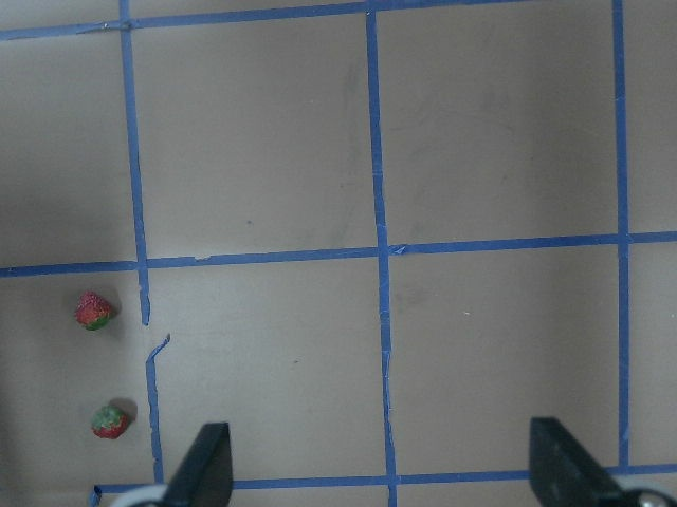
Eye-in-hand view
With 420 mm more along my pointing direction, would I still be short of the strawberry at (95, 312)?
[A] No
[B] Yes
A
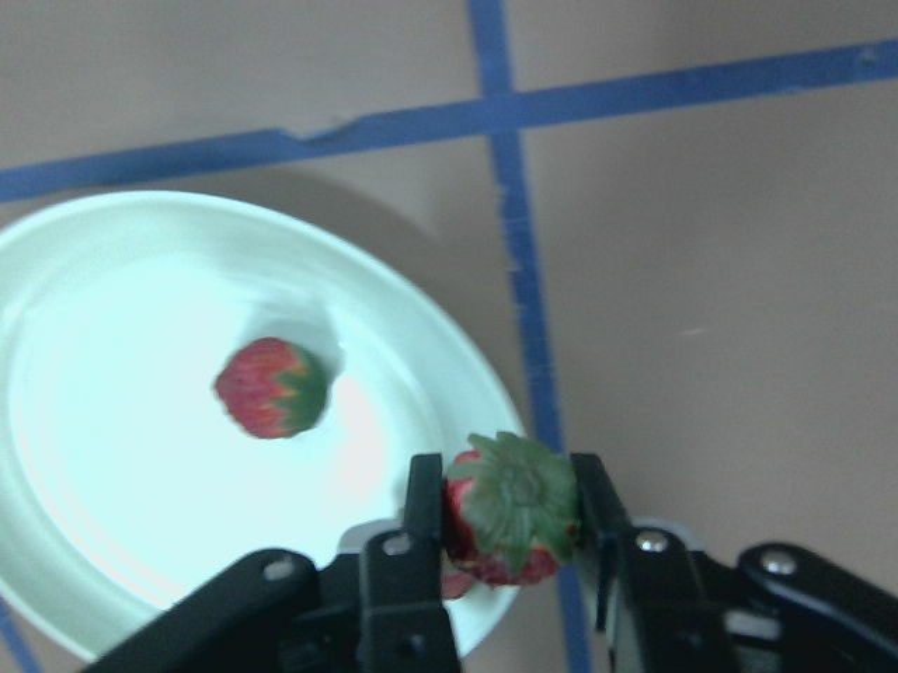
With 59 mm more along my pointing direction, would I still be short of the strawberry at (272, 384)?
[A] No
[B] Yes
A
